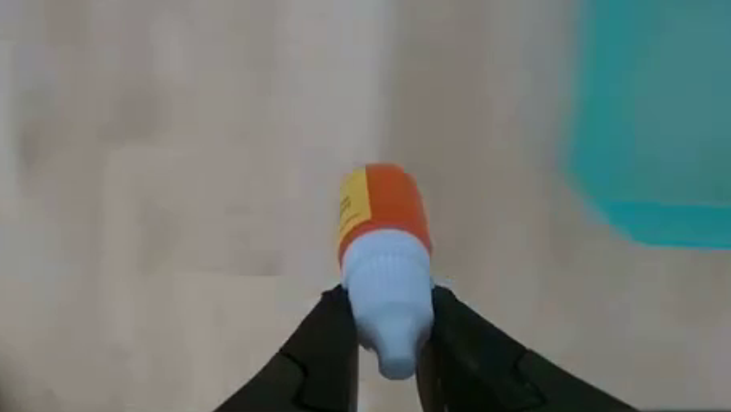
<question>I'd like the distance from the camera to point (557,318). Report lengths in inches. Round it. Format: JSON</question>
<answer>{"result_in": 10}</answer>
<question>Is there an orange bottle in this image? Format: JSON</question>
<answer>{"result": true}</answer>
